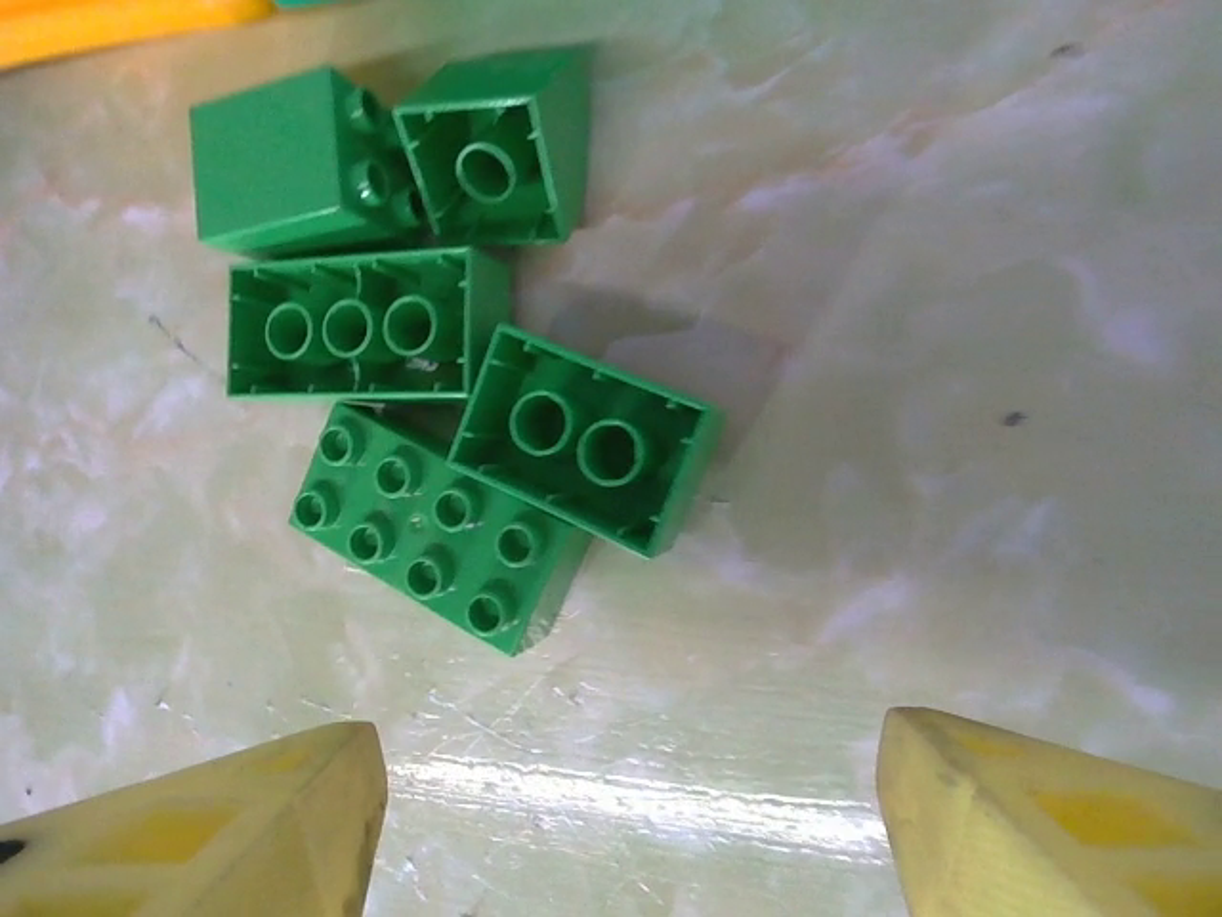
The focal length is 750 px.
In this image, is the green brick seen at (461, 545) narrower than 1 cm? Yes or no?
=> no
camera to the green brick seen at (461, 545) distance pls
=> about 0.158 m
